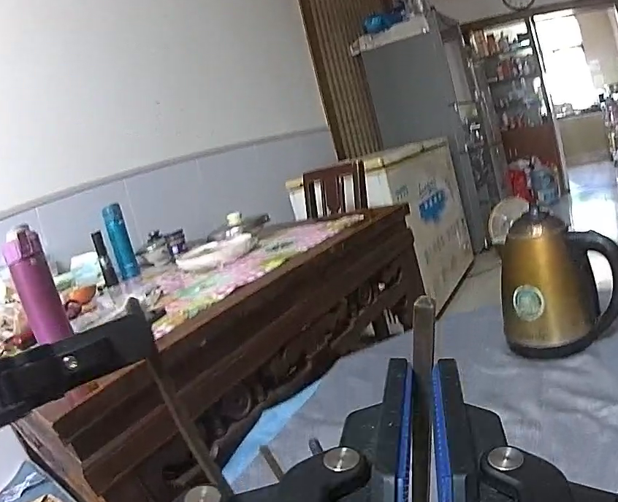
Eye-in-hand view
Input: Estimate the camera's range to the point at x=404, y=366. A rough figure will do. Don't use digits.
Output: Eleven centimetres
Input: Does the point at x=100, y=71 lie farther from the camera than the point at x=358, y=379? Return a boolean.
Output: True
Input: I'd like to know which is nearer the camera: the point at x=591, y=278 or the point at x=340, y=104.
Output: The point at x=591, y=278
